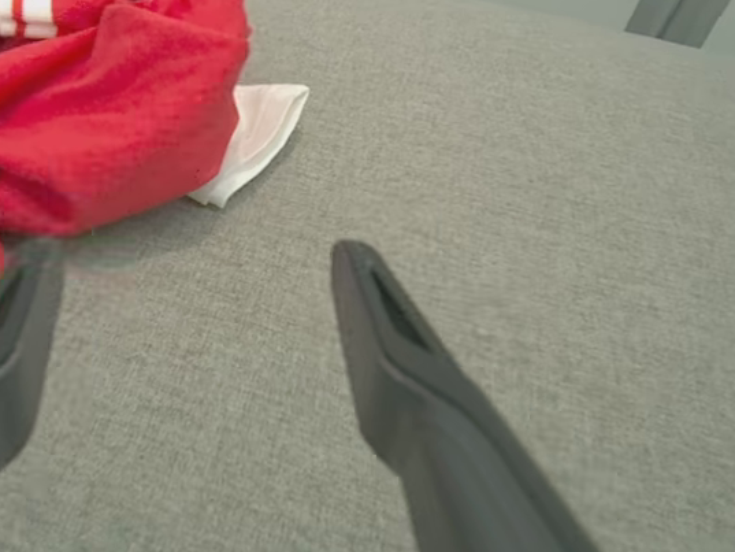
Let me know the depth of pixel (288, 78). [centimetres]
Somewhere near 29.3 centimetres.

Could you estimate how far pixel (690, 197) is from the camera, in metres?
0.294 metres.

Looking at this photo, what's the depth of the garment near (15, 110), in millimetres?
I'd say 191 millimetres.

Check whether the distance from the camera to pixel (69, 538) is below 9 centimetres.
No.

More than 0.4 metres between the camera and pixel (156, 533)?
No.

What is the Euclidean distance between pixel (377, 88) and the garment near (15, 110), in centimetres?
Straight line: 16.2 centimetres.

